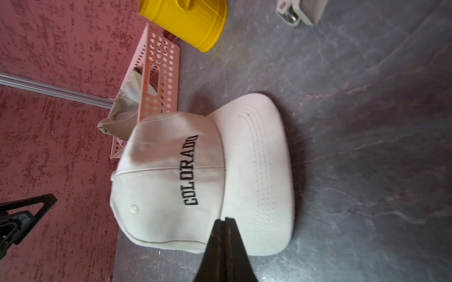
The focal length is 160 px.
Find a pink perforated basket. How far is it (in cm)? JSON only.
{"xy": [156, 56], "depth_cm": 35.0}
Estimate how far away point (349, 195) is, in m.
0.115
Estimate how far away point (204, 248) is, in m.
0.199
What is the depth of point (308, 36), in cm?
15.4
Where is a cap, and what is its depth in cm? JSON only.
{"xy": [201, 169], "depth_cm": 17.6}
